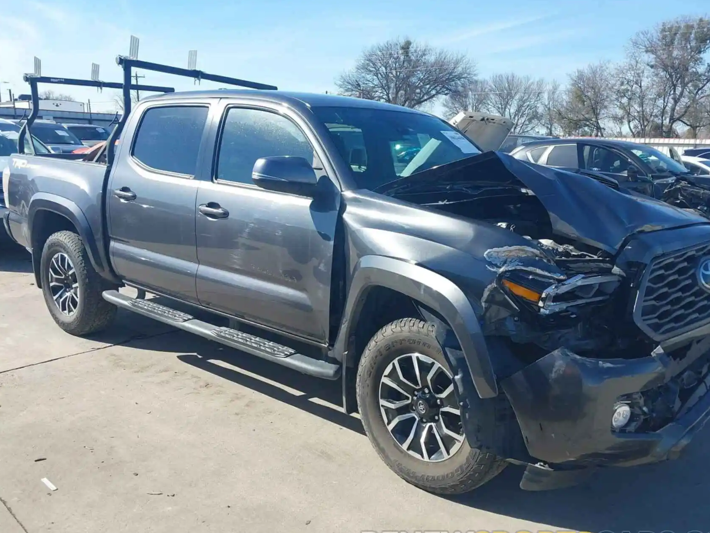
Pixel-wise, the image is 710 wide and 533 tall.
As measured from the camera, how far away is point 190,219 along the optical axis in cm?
436

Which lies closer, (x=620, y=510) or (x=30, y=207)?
(x=620, y=510)

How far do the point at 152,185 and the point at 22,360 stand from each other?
1821mm

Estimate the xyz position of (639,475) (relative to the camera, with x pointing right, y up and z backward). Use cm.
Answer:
(158, -116, -347)

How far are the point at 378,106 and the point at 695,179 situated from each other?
23.2 ft

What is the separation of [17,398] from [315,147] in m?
2.70

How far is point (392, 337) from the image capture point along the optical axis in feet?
10.6

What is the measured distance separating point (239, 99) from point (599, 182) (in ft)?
7.86

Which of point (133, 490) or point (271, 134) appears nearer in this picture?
point (133, 490)

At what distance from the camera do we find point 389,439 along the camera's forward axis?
3343mm

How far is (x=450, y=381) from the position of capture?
309 cm

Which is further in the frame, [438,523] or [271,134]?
[271,134]

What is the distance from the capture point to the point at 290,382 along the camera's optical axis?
4724mm

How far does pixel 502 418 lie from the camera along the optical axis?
9.19ft

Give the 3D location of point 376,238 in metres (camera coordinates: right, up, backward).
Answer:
(0.11, 0.14, -3.32)

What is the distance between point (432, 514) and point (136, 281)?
3088 mm

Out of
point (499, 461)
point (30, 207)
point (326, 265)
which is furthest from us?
point (30, 207)

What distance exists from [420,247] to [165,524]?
1.81 meters

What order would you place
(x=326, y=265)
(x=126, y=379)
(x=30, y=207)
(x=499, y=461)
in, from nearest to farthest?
(x=499, y=461), (x=326, y=265), (x=126, y=379), (x=30, y=207)

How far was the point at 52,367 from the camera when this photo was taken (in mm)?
4964

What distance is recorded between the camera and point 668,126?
4758cm

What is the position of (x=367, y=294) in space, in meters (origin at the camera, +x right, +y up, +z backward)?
(0.07, -0.15, -3.36)

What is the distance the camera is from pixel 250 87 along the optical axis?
6.10 metres
